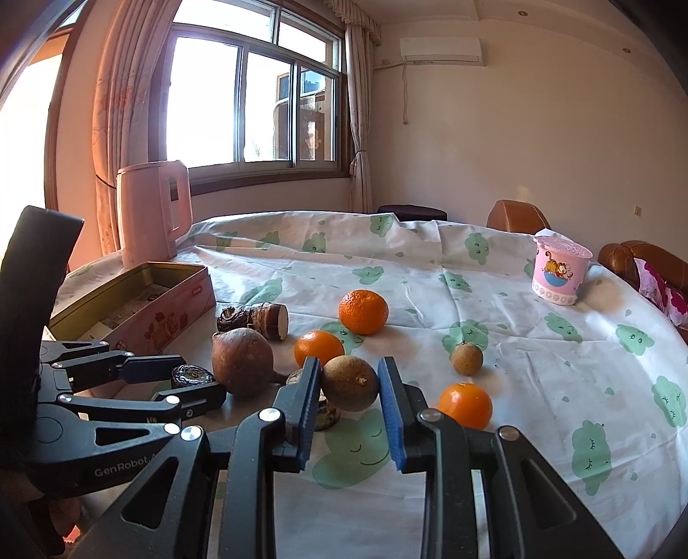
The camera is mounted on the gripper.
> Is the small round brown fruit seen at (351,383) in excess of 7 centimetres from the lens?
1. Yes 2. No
1
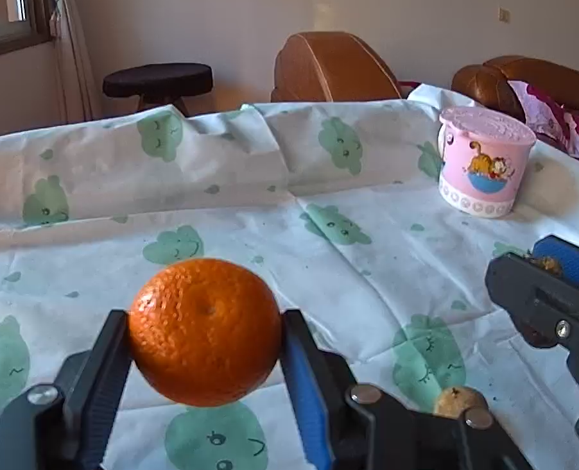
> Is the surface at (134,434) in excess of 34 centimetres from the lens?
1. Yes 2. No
2
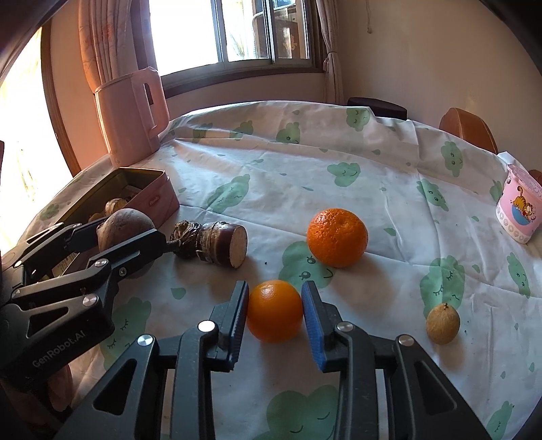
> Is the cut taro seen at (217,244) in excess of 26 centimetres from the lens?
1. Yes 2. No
2
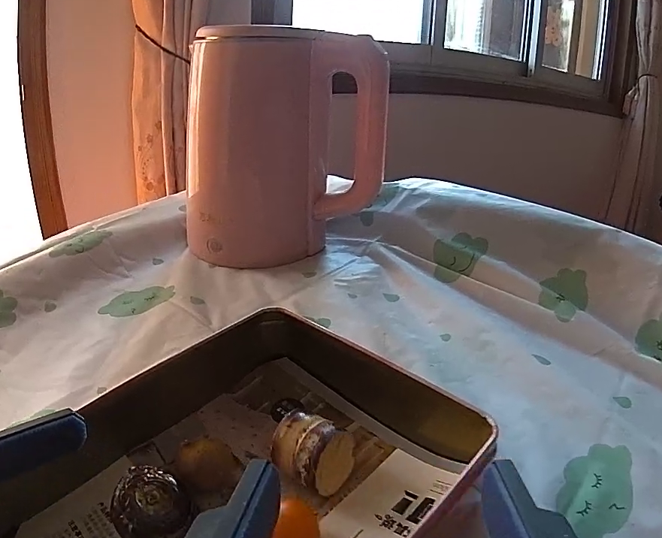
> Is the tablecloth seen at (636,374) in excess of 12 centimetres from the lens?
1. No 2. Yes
2
